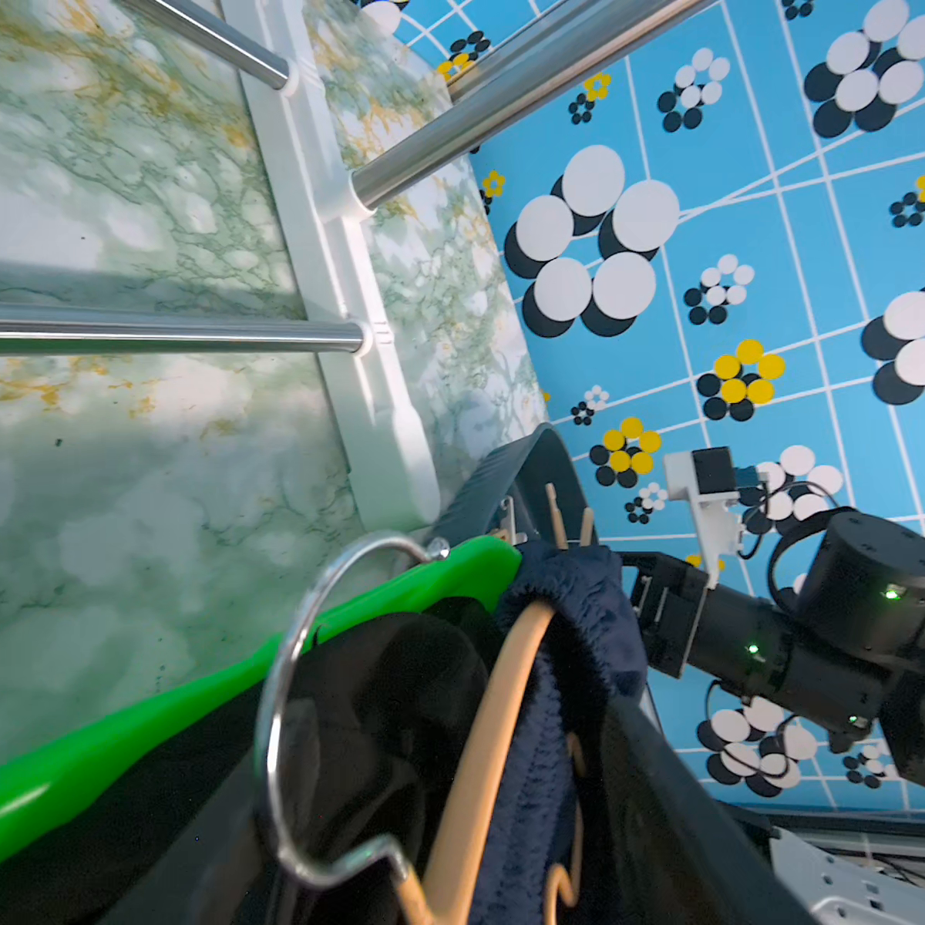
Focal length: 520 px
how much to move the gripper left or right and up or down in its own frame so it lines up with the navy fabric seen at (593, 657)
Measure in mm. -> Go 55 mm to the right and 73 mm down.
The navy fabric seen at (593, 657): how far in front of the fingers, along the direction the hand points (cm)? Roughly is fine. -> 8 cm in the pointing direction.
